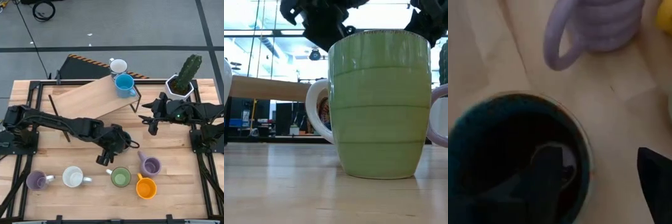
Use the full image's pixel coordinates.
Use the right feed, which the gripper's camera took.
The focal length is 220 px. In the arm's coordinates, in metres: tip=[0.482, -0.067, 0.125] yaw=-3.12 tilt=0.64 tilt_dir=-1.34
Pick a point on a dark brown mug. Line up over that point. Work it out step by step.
Dark brown mug: at (503, 146)
Where the gripper would land: (612, 171)
Offset right in the picture ~ -0.090 m
Offset up in the picture ~ 0.018 m
Picture right, in the arm's axes = (cos(yaw), sin(yaw)) = (cos(-3.12), sin(-3.12)) = (-1.000, -0.022)
Picture up, in the arm's axes = (-sin(yaw), cos(yaw)) = (0.022, -1.000)
Move = offset right * picture right + offset up * picture up = -0.090 * (-1.000, -0.022) + 0.018 * (0.022, -1.000) = (0.090, -0.016) m
New position = tip + move = (0.482, -0.067) + (0.090, -0.016) = (0.572, -0.083) m
Length of the move = sqrt(0.090**2 + (-0.016)**2) = 0.091 m
Lined up before the move (within 0.02 m)? 0.091 >= 0.02, so no
